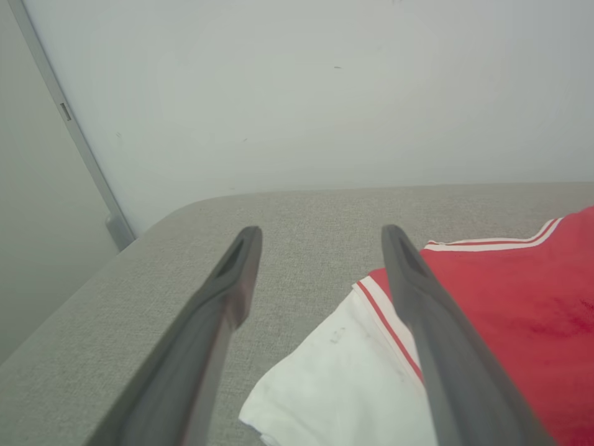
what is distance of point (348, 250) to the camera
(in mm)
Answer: 318 millimetres
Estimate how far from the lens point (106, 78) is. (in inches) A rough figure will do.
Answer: 26 inches
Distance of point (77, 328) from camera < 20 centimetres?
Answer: No
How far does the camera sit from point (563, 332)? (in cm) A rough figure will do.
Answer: 19 centimetres
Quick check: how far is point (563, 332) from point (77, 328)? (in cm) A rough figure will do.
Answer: 41 centimetres
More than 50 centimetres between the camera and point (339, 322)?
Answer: No
